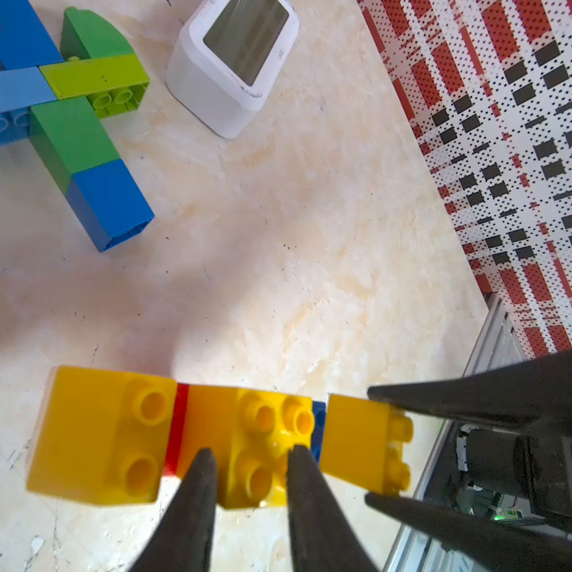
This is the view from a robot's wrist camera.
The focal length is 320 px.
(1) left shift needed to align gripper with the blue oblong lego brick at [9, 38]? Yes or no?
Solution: yes
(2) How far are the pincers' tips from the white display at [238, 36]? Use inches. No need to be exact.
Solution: Looks like 11 inches.
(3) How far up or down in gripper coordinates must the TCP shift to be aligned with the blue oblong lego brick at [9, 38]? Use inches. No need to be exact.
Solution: It's 5 inches up.
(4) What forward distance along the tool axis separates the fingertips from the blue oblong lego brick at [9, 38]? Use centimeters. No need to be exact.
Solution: 15 centimeters in the pointing direction.
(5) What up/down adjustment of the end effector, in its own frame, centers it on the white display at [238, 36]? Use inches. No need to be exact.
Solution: It's 5 inches up in the gripper's frame.
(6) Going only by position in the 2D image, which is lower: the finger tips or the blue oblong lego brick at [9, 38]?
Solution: The finger tips are lower in the 2D image.
